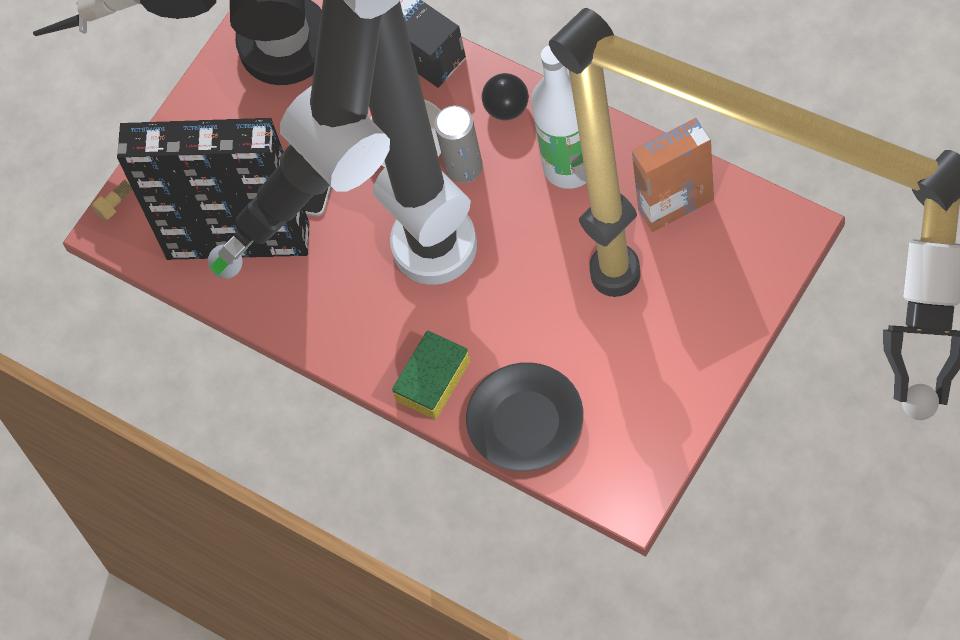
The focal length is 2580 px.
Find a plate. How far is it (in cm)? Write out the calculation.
Location: (524, 416)
Edge pixels: (466, 416), (583, 416)
Apparent span = 583 − 466 = 117 px
Actual span ≈ 15.7 cm
Distance = focal length × actual span / apparent span = 2580 × 15.7 / 117 = 346.2 cm
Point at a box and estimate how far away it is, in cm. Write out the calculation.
Location: (673, 174)
Edge pixels: (637, 193), (711, 155)
Apparent span = √((711 − 637)² + (193 − 155)²) = 83 px
Actual span ≈ 11.4 cm
Distance = focal length × actual span / apparent span = 2580 × 11.4 / 83 = 354.4 cm
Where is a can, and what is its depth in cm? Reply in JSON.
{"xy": [458, 144], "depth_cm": 351.8}
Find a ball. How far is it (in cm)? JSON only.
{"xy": [921, 402], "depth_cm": 299.9}
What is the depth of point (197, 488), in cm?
341.6
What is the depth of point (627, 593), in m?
4.240
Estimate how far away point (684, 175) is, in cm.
346.2
